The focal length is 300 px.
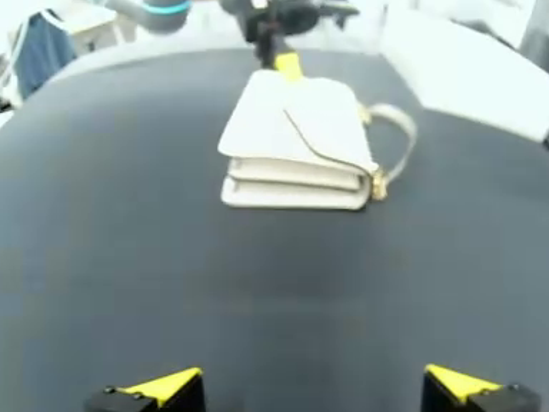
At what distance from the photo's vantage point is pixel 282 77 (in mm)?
362

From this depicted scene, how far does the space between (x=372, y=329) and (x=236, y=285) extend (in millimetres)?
108

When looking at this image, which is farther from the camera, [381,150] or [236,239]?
[381,150]

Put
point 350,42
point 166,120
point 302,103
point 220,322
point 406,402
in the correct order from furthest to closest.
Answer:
1. point 350,42
2. point 166,120
3. point 302,103
4. point 220,322
5. point 406,402

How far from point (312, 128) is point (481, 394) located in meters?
0.248

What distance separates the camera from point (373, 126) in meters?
0.405

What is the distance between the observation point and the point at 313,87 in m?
0.344

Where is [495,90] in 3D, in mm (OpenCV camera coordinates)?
(387, -235, 422)

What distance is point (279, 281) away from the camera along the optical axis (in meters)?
0.229

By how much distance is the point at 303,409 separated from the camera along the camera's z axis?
159mm

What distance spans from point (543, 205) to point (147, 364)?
514 mm

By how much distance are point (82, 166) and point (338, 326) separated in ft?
1.200

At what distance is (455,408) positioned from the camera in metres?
0.066

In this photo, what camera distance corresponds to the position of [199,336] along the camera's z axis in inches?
7.69

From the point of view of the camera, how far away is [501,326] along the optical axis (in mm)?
192

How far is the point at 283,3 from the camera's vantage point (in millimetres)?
384

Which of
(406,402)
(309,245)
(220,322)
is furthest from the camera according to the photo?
(309,245)

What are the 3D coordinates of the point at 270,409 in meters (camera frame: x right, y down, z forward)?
(-0.005, 0.126, 0.159)

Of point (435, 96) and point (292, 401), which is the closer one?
point (292, 401)

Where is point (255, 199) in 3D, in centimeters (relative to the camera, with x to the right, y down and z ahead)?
(-1.8, -0.6, 28.5)

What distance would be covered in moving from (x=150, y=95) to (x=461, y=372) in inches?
22.87

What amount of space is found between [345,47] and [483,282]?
702 millimetres
